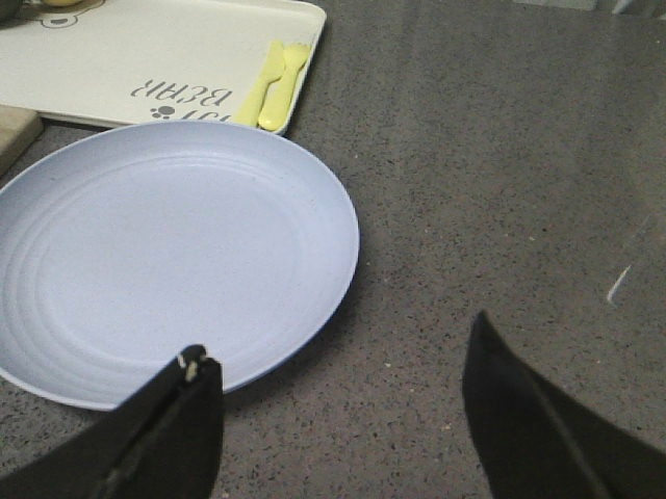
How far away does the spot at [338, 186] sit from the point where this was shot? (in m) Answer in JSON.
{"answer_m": 0.343}
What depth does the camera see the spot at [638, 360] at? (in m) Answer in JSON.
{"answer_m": 0.300}
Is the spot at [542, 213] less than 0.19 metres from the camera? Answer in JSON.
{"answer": false}
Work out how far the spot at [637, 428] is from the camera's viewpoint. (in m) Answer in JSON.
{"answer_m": 0.271}
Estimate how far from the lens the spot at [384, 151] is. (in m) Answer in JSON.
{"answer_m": 0.425}
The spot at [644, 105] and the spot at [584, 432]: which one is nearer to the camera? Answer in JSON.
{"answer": "spot at [584, 432]"}
